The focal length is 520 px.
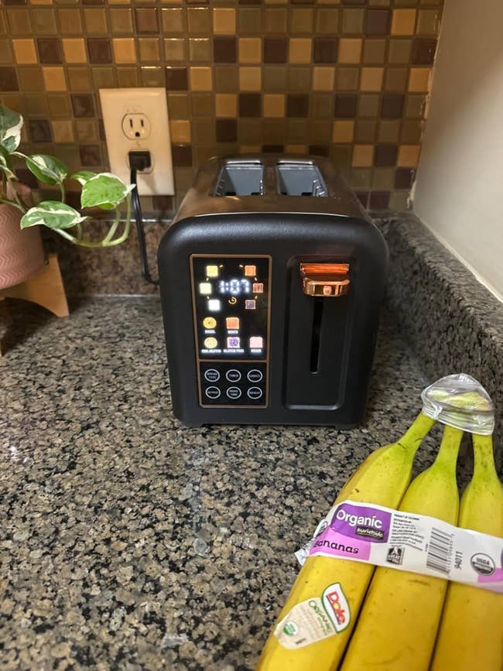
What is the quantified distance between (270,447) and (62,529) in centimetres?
22

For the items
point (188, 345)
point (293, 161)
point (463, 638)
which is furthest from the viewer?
point (293, 161)

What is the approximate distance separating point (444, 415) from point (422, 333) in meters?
0.26

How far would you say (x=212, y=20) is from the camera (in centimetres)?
70

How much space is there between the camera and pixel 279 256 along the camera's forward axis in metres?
0.49

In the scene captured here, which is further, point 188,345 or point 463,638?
point 188,345

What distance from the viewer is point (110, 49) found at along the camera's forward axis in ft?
2.37

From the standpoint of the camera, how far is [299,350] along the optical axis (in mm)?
535

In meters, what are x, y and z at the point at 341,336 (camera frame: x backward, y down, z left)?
(-0.53, 0.00, -0.09)

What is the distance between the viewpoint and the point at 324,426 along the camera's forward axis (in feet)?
1.93

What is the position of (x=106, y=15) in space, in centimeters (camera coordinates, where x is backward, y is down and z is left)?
(-70, -43, 20)

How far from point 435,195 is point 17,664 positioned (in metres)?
0.72

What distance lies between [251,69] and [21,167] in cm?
38

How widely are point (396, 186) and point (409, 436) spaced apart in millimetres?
485

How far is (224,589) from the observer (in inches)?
16.5

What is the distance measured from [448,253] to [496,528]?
388 millimetres

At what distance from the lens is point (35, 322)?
2.64ft

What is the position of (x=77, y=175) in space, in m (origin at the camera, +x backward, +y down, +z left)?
(-0.65, -0.20, 0.22)

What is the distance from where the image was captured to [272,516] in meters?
0.48

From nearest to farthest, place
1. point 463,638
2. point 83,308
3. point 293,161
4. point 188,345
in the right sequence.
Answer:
point 463,638, point 188,345, point 293,161, point 83,308

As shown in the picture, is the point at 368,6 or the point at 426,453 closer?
the point at 426,453

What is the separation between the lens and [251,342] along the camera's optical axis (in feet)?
1.76
